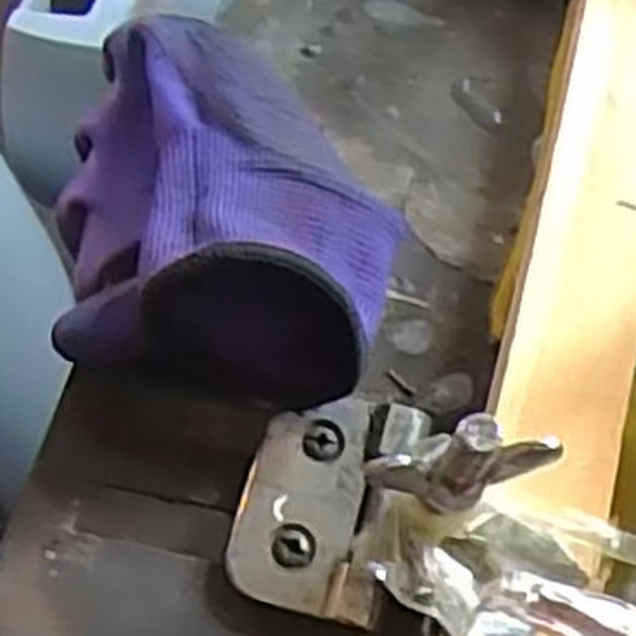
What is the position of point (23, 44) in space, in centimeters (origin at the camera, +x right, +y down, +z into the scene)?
(-20.1, -18.7, 76.4)

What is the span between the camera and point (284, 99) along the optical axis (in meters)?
0.33

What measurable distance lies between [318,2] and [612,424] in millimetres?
176

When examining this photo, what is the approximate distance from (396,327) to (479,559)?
0.08 metres

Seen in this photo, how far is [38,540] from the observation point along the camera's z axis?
1.005 feet

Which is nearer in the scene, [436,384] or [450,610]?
[450,610]

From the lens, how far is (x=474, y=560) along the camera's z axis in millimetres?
271

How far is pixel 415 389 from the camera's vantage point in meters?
0.33

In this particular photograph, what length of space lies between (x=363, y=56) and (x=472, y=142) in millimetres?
48

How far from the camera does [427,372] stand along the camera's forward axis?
32.8 centimetres

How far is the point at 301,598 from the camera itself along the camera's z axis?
294mm

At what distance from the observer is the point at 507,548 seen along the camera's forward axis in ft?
0.90

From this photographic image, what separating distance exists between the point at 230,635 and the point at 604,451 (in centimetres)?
11.0

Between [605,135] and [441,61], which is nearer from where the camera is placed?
[605,135]

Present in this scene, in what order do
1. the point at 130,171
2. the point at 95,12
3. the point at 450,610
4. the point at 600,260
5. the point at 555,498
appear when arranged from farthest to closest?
the point at 95,12 → the point at 130,171 → the point at 600,260 → the point at 555,498 → the point at 450,610

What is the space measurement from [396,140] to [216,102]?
64mm

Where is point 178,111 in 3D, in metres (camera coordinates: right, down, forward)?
(-0.041, -0.061, 0.332)

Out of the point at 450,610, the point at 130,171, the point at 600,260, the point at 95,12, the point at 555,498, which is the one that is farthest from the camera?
the point at 95,12

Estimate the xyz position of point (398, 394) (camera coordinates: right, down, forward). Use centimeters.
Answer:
(2.3, 2.2, 32.5)

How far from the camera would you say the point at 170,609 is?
30.0 centimetres

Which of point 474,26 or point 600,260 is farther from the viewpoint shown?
point 474,26

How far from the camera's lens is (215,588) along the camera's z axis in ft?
0.98

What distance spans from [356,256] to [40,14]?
0.53 metres
